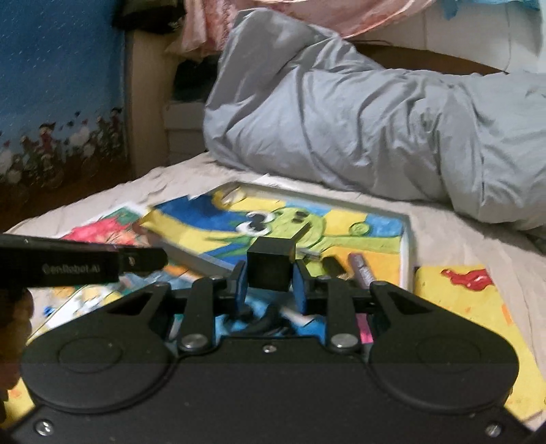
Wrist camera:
which farther pixel (218, 210) vs pixel (343, 74) - pixel (343, 74)
range offset pixel (113, 50) behind pixel (425, 177) - 341 millimeters
which farther pixel (203, 162) vs pixel (398, 317) - pixel (203, 162)
point-to-point distance pixel (113, 50)–pixel (218, 210) - 1008 millimeters
pixel (263, 56) range from camera - 742 millimeters
Euclidean pixel (343, 74)–pixel (263, 56) - 270 millimeters
